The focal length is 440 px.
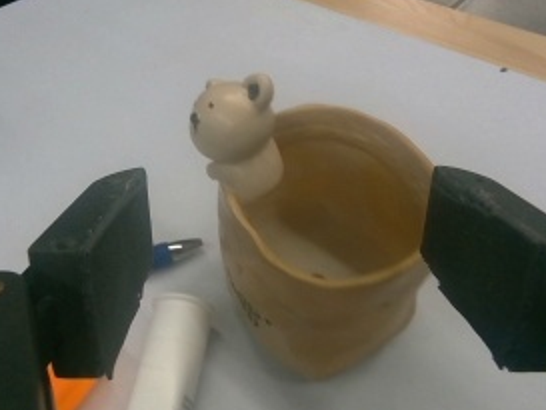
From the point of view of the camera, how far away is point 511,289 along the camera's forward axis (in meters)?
0.08

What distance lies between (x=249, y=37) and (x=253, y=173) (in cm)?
24.6

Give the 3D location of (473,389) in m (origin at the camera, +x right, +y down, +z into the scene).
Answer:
(0.077, 0.071, 0.171)

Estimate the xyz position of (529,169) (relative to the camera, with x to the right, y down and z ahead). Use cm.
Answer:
(14.1, -2.0, 24.4)

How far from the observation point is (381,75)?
0.31m

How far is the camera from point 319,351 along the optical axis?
147 mm

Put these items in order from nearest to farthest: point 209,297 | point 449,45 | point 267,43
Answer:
point 209,297
point 267,43
point 449,45

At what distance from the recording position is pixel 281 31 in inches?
13.84

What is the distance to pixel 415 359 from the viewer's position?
178 millimetres

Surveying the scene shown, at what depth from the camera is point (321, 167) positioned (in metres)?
0.18

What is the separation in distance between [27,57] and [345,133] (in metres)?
0.30

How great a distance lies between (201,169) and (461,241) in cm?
18.3

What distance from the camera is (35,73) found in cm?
32.3

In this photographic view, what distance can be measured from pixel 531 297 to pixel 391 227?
3.80 inches

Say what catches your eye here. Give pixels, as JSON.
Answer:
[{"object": "cup", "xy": [325, 261]}]

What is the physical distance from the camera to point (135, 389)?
0.16 m

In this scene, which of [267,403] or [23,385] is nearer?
[23,385]

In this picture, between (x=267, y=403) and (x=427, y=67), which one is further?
(x=427, y=67)
